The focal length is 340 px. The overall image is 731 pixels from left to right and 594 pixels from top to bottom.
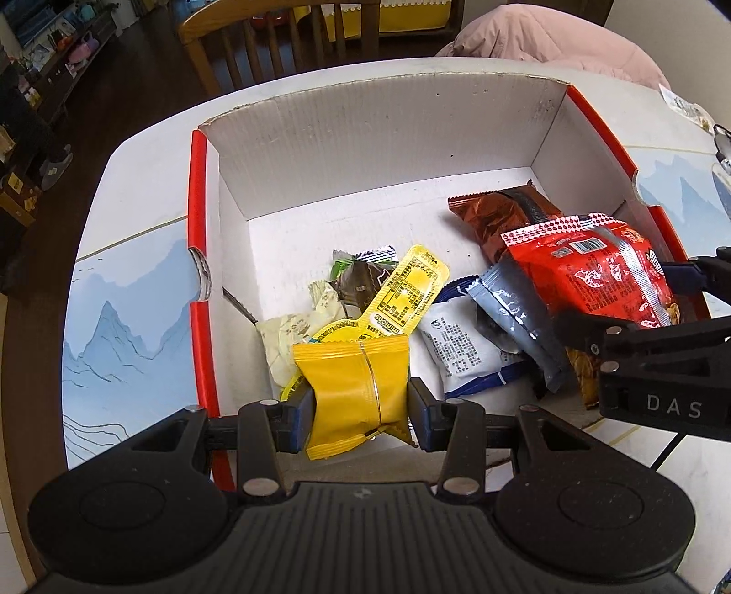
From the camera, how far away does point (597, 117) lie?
0.18m

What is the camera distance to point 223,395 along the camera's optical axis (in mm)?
135

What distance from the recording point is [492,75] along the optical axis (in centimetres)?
19.0

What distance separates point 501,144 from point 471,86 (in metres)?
0.08

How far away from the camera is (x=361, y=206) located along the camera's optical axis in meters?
0.28

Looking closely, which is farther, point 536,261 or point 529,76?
point 529,76

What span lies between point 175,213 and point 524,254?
0.30 metres

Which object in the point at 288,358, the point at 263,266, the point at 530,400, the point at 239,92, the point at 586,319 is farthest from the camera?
the point at 239,92

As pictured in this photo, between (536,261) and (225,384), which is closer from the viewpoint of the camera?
(225,384)

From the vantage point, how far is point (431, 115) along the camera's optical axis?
0.718ft

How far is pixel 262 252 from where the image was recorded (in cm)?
26.4

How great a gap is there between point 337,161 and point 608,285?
0.660 ft

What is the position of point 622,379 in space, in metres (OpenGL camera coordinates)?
(0.084, -0.024, -0.085)

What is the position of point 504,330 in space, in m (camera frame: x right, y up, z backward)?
(0.094, -0.017, -0.212)

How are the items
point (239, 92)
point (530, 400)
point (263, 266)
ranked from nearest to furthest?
point (530, 400) < point (263, 266) < point (239, 92)

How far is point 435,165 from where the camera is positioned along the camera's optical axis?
10.63 inches

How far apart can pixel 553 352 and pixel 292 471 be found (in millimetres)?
185

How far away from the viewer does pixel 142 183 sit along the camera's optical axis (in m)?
0.30

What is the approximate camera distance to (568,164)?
23.4cm

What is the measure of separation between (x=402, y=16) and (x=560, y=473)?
199.5 cm

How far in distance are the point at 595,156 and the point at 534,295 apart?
5.14 inches

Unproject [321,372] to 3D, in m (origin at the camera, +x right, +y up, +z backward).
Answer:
(-0.018, -0.030, -0.147)

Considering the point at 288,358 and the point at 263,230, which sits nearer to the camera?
the point at 288,358
